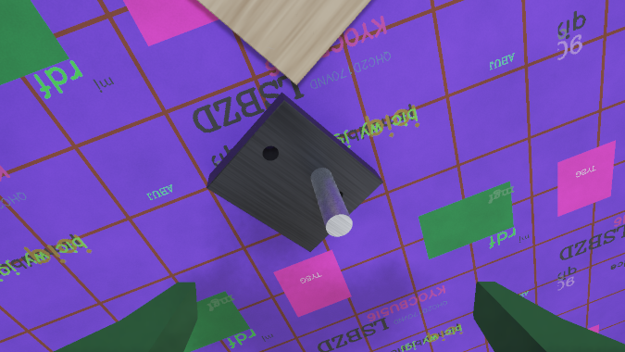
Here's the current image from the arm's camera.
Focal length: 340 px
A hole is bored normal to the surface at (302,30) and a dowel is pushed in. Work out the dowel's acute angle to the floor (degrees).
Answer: 90°
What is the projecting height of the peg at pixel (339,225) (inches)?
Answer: 1.8 inches
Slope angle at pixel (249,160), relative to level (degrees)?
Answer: 0°
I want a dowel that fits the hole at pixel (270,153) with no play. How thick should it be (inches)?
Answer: 0.4 inches
